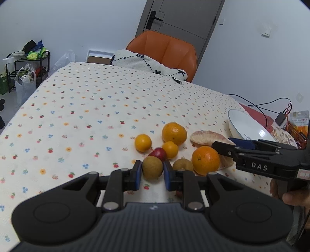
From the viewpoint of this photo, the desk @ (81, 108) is 9 inches away.
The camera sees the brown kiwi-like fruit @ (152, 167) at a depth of 6 inches.
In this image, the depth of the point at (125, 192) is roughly 6 inches.
